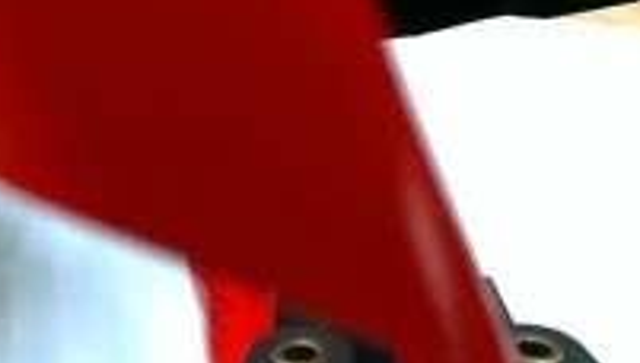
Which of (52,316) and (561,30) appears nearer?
(52,316)

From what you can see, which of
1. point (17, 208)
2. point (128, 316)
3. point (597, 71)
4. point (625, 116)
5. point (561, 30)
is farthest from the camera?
point (561, 30)

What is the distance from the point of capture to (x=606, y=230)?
0.36 meters

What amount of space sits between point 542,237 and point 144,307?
0.673 feet

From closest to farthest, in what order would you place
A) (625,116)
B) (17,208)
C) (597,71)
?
(17,208) < (625,116) < (597,71)

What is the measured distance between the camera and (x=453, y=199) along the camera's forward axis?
38.3 centimetres

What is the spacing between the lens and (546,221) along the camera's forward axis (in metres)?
0.37

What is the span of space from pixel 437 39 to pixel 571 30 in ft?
0.34

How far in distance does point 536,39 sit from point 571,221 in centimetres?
19.6

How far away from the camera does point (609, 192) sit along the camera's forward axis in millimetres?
387

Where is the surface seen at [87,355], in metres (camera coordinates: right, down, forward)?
(-0.105, 0.078, 0.310)

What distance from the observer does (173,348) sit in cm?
31.2

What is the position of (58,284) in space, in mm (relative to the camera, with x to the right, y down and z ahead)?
(-130, 52, 342)

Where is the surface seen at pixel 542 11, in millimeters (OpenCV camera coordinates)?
(465, -356, 1451)

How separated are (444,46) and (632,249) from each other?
0.717ft

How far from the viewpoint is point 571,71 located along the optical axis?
1.584 ft

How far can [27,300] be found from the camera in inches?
13.17

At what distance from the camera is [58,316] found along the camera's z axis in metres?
0.33

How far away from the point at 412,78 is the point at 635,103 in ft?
0.48

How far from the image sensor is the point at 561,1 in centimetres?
145.1

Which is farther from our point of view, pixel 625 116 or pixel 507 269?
pixel 625 116

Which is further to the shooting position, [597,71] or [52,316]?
[597,71]

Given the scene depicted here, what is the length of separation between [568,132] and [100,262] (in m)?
0.29
